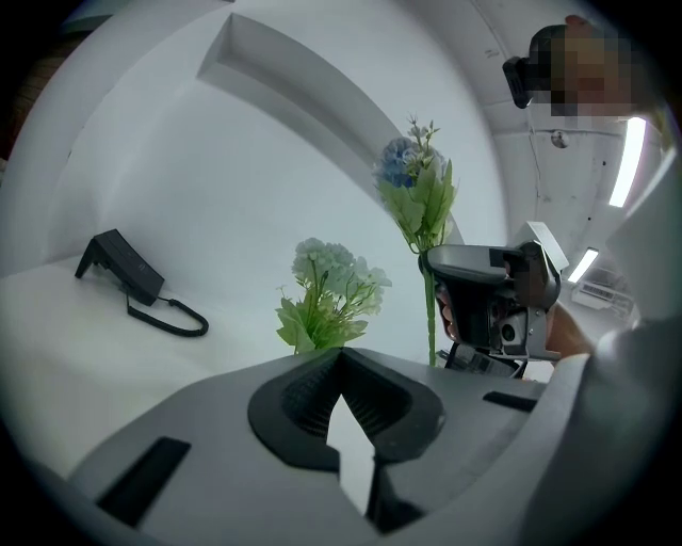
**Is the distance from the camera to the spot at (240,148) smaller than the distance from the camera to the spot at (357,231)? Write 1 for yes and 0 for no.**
1

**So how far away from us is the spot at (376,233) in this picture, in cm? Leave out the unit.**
62.8

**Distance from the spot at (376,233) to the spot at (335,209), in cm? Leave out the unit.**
20.4

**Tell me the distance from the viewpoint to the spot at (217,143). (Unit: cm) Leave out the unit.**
29.9

